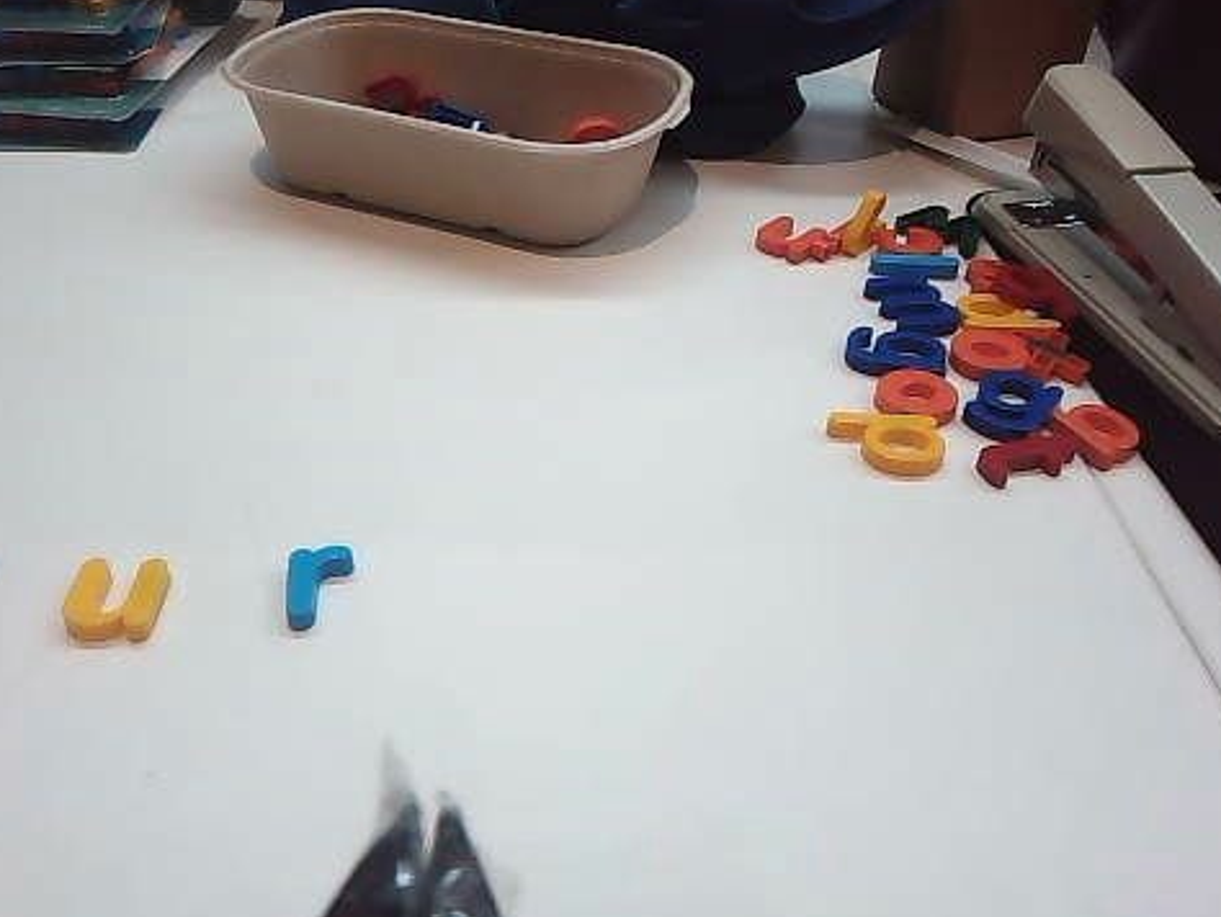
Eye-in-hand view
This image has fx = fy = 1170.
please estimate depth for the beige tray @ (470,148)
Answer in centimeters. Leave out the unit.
42.8

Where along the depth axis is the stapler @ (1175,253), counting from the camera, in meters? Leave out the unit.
0.374

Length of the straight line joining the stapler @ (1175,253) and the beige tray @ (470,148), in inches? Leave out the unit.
9.3

